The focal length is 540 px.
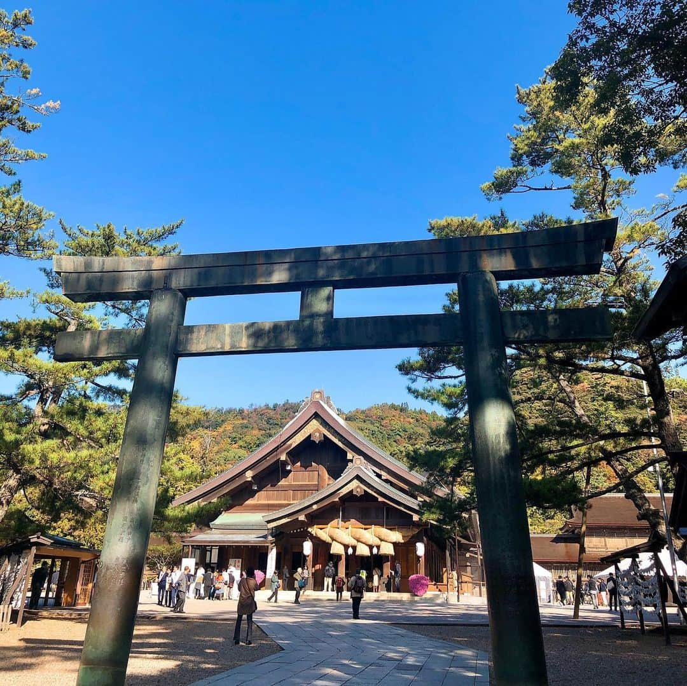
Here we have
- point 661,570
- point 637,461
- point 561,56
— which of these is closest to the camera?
point 561,56

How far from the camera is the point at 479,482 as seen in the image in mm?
5113

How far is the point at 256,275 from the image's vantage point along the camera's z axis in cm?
646

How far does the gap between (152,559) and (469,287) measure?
27.5 meters

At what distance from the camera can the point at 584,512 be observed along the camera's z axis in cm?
1480

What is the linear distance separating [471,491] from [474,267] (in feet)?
33.1

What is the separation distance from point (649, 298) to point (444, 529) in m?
7.35

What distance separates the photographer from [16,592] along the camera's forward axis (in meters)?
12.1

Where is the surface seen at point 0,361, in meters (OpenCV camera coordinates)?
(-7.57, 0.41, 11.98)

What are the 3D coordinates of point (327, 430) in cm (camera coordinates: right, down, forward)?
(-74, 396, 2462)

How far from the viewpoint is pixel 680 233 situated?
24.8ft

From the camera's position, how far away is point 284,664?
8133 mm

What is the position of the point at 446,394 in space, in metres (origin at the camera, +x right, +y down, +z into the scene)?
(2.92, 1.46, 15.34)

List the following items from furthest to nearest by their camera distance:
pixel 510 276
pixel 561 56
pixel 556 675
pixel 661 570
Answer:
pixel 661 570 > pixel 561 56 > pixel 556 675 > pixel 510 276

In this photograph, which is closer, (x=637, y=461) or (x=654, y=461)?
(x=654, y=461)

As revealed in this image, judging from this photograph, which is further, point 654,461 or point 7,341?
point 7,341

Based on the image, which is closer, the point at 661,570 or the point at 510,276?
the point at 510,276

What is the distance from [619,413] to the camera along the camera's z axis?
1908 centimetres

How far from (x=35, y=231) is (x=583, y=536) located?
57.2 ft

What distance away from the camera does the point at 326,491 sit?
21.4 metres

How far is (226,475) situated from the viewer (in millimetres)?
24500

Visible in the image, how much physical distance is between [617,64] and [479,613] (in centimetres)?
1525

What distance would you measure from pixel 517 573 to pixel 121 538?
12.2ft
